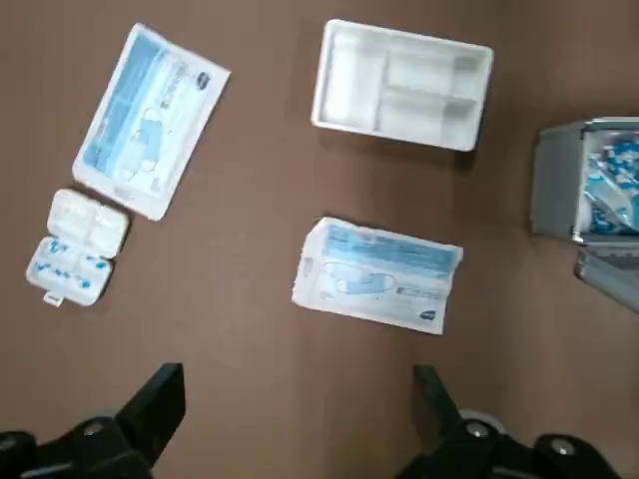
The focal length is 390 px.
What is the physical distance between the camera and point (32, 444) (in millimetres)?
98

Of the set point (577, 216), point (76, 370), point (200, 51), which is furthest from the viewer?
point (76, 370)

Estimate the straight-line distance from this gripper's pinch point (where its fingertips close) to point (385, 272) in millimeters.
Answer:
453

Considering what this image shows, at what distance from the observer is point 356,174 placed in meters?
0.588

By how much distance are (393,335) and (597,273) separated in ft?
0.961

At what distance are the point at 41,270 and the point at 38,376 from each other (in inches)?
7.14

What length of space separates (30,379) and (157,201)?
367mm

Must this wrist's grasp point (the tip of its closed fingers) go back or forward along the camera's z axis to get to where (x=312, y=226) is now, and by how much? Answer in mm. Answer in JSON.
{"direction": "forward", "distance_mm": 442}

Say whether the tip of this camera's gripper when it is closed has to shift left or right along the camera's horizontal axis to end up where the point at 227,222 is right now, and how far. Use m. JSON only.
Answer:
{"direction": "left", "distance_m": 0.136}

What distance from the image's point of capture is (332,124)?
0.553 metres

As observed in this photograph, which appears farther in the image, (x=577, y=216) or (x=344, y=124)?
(x=344, y=124)

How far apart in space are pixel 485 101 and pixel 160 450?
0.612m

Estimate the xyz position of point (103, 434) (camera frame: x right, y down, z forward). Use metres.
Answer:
(-0.054, 0.047, 0.094)

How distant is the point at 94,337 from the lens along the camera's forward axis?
0.617 meters

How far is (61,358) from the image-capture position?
621 millimetres

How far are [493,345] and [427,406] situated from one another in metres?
0.586

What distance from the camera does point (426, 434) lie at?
0.119 meters

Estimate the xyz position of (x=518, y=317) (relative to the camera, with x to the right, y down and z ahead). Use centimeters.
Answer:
(32.1, 11.8, 62.6)

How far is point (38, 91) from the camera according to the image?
561mm

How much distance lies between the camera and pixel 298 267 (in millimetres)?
605

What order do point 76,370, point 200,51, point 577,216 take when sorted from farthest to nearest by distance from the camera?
1. point 76,370
2. point 200,51
3. point 577,216

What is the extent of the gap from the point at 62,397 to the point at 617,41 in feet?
3.359

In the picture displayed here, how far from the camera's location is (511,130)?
0.582 m

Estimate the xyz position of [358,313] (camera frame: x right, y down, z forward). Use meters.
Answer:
(0.059, 0.108, 0.609)

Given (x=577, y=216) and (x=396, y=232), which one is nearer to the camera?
(x=577, y=216)

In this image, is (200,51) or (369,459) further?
(369,459)

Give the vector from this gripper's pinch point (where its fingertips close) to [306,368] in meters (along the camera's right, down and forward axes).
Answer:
(-0.017, 0.151, 0.475)
